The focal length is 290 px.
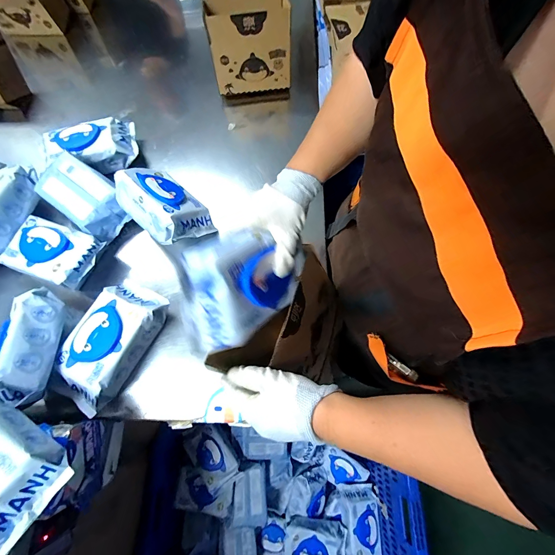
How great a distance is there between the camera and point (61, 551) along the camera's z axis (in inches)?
18.44

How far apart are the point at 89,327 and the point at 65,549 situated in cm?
36.2

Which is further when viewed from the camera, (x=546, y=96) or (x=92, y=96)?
(x=92, y=96)

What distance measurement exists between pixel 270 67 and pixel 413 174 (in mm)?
657

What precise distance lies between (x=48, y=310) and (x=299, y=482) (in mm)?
911

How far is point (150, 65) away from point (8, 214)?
1229mm

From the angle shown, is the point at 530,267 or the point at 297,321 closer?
the point at 530,267

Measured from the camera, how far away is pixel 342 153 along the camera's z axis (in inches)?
14.78

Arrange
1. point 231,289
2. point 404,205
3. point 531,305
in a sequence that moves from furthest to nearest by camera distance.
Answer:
point 231,289, point 404,205, point 531,305

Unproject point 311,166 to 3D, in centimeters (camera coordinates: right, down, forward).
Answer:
(4.4, -14.4, 38.0)

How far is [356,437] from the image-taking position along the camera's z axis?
0.29 metres

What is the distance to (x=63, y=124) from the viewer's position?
927mm

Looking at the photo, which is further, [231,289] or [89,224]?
[89,224]

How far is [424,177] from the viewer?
0.22 metres

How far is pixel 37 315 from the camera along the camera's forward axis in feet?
1.61

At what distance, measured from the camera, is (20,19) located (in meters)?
0.87

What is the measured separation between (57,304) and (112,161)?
35.5 cm

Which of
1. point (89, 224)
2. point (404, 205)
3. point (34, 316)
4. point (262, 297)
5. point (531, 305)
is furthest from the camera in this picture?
point (89, 224)

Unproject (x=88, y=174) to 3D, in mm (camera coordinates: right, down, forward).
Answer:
(-397, -216, 614)

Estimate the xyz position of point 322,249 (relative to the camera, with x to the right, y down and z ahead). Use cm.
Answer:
(9.9, -6.1, 64.8)

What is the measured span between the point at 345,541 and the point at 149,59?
82.21 inches

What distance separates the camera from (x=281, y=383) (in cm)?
32.7

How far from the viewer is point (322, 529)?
905 millimetres
